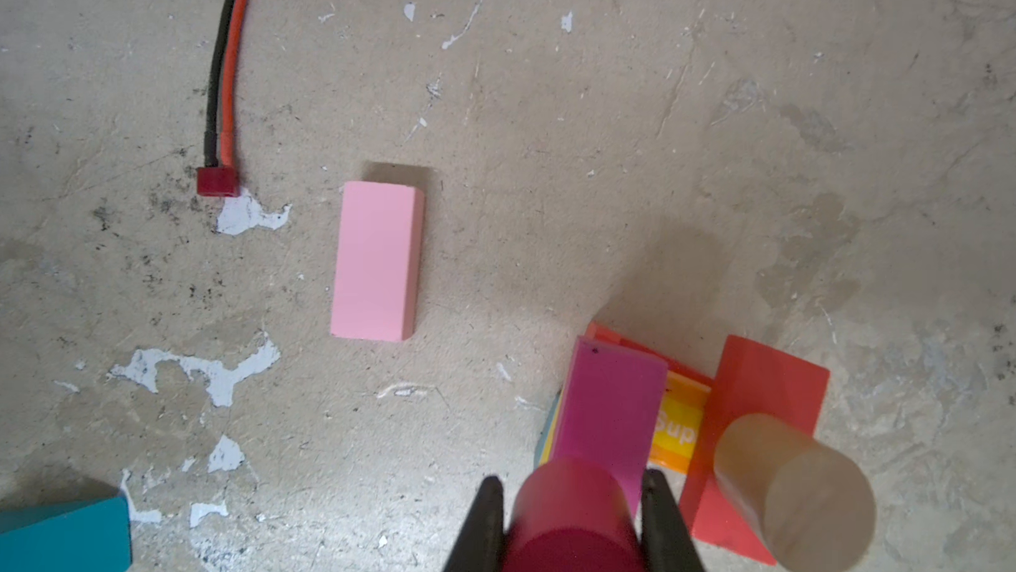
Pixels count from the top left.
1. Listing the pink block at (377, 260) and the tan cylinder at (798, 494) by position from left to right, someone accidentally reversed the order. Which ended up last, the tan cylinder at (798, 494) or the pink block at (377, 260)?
The pink block.
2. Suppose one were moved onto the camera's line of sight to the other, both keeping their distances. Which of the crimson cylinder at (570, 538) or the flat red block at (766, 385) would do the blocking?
The crimson cylinder.
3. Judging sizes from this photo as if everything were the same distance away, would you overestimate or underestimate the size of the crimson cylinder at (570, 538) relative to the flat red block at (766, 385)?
Overestimate.
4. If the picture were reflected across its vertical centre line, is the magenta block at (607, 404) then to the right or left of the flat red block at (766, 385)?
Right.
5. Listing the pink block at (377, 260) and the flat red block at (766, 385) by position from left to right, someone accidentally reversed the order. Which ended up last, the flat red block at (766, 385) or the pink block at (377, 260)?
The pink block.
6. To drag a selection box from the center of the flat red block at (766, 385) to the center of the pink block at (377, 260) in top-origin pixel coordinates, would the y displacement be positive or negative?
Negative.
